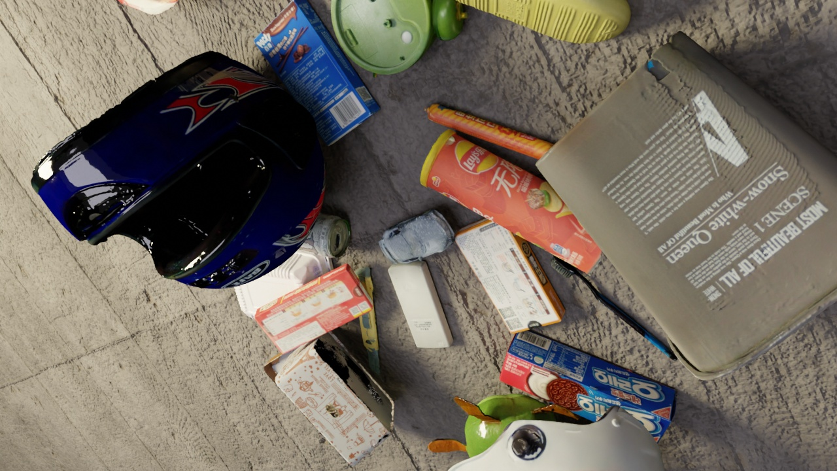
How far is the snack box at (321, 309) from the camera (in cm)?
85.3
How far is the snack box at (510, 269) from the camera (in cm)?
74.3
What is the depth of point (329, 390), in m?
0.888
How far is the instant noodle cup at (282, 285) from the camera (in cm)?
91.3
